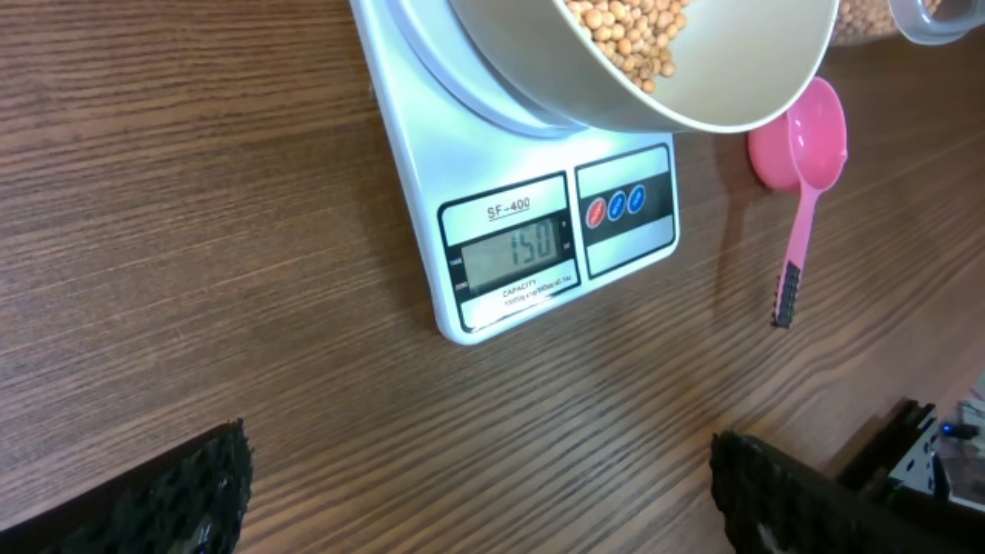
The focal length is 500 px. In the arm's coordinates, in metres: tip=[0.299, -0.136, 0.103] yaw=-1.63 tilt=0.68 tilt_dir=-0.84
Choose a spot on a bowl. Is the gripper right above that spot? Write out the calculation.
Bowl: pixel (750, 43)
Going straight down, the gripper lands at: (344, 361)
Offset right in the image ≈ 0.142 m
Offset up in the image ≈ 0.132 m
Image right, in the arm's axes = (cos(yaw), sin(yaw)) = (cos(-1.63), sin(-1.63)) = (-0.059, -0.998)
Image up, in the arm's axes = (-sin(yaw), cos(yaw)) = (0.998, -0.059)
Move = offset right · image right + offset up · image up = 0.142 · (-0.059, -0.998) + 0.132 · (0.998, -0.059) = (0.123, -0.150) m
Goal = tip + move = (0.299, -0.136) + (0.123, -0.150) = (0.422, -0.286) m
Distance to move = √(0.123² + (-0.150)²) = 0.194 m
Lined up (within 0.02 m)? 0.194 ≥ 0.02, so no
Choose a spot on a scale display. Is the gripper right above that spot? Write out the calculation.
Scale display: pixel (520, 248)
Going straight down, the gripper lands at: (344, 361)
Offset right in the image ≈ 0.070 m
Offset up in the image ≈ 0.047 m
Image right, in the arm's axes = (cos(yaw), sin(yaw)) = (cos(-1.63), sin(-1.63)) = (-0.059, -0.998)
Image up, in the arm's axes = (-sin(yaw), cos(yaw)) = (0.998, -0.059)
Move = offset right · image right + offset up · image up = 0.070 · (-0.059, -0.998) + 0.047 · (0.998, -0.059) = (0.043, -0.073) m
Goal = tip + move = (0.299, -0.136) + (0.043, -0.073) = (0.342, -0.209) m
Distance to move = √(0.043² + (-0.073)²) = 0.085 m
Lined up (within 0.02 m)? 0.085 ≥ 0.02, so no
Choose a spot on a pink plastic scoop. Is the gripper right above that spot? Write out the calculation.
Pink plastic scoop: pixel (798, 146)
Going straight down, the gripper lands at: (344, 361)
Offset right in the image ≈ 0.291 m
Offset up in the image ≈ 0.125 m
Image right, in the arm's axes = (cos(yaw), sin(yaw)) = (cos(-1.63), sin(-1.63)) = (-0.059, -0.998)
Image up, in the arm's axes = (-sin(yaw), cos(yaw)) = (0.998, -0.059)
Move = offset right · image right + offset up · image up = 0.291 · (-0.059, -0.998) + 0.125 · (0.998, -0.059) = (0.108, -0.298) m
Goal = tip + move = (0.299, -0.136) + (0.108, -0.298) = (0.407, -0.434) m
Distance to move = √(0.108² + (-0.298)²) = 0.317 m
Lined up (within 0.02 m)? 0.317 ≥ 0.02, so no
